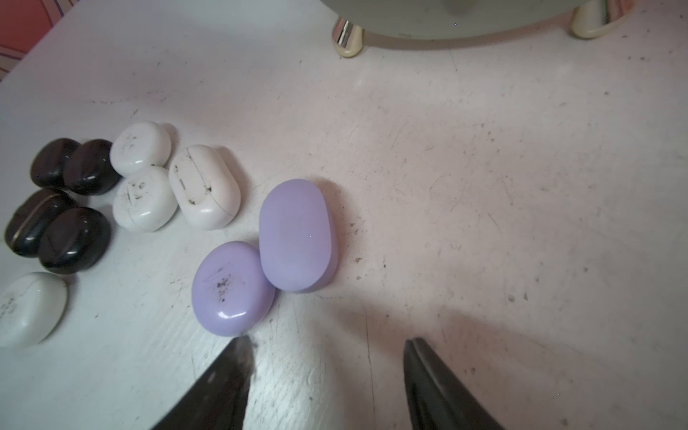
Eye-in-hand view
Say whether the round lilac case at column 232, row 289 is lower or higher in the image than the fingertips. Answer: Higher
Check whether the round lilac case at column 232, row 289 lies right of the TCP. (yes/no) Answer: No
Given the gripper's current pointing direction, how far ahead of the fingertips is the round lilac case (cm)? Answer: 3.7 centimetres
